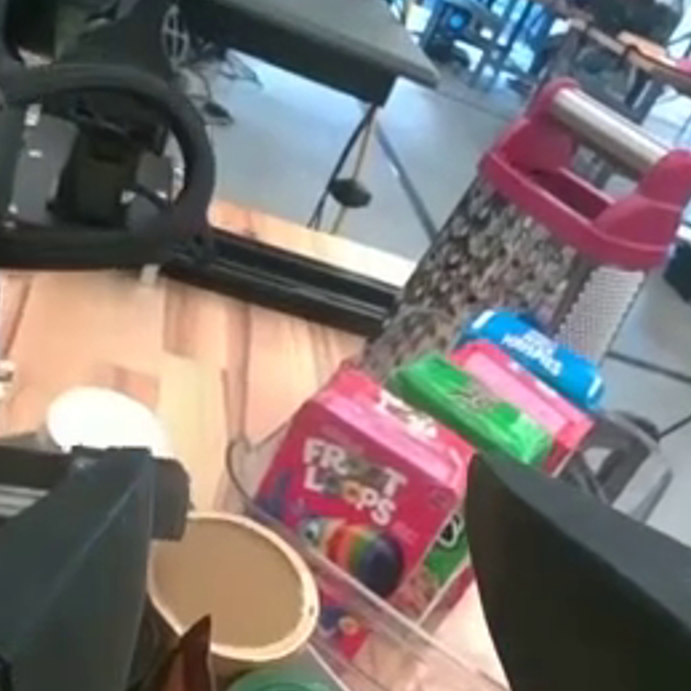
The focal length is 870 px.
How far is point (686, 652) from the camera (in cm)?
6.2
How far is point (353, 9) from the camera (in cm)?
113.4
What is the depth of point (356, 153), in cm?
128.6
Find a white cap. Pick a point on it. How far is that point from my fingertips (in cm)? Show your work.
Where the fingertips would meet: pixel (332, 482), depth ≈ 10.9 cm
White cap: pixel (97, 420), depth ≈ 31.3 cm
Ahead = object depth - fingertip depth = 31.3 - 10.9 = 20.4 cm
Right of the fingertips ≈ -6.5 cm
Down from the fingertips ≈ 1.2 cm
Distance = √(ahead² + right² + down²) = √(20.4² + (-6.5)² + 1.2²) = 21.4 cm
